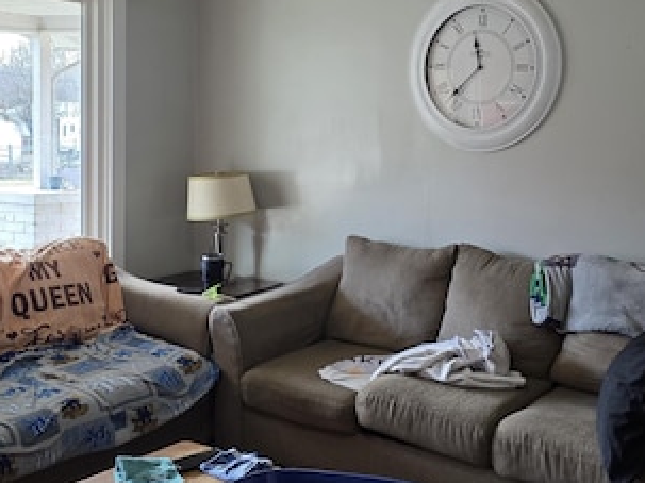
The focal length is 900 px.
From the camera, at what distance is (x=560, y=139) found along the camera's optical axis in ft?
11.7

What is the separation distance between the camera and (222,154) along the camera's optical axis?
4.65 m

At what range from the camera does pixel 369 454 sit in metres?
3.17

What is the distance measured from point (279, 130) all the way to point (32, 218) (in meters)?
1.20

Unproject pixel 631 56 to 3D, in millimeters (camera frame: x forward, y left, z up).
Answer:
(3376, -1200, 720)

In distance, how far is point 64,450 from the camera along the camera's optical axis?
118 inches

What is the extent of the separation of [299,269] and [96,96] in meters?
1.25

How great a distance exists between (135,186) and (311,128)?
0.90 m

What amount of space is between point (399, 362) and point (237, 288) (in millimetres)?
1209

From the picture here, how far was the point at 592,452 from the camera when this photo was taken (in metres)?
2.62

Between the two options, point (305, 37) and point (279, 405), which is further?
point (305, 37)

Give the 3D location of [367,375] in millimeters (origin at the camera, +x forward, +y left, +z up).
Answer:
(3361, -169, -492)

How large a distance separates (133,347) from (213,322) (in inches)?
12.8

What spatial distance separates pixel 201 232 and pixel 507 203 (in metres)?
1.73

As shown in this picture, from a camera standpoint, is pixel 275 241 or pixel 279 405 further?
pixel 275 241

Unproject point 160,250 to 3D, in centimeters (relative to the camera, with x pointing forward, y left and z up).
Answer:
(462, 80, -4)

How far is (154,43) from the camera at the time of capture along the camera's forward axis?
4.43 metres

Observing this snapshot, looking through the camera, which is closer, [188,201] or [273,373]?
[273,373]

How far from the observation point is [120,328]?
378 centimetres

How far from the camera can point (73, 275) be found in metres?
3.72

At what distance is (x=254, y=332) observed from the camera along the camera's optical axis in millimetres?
3564
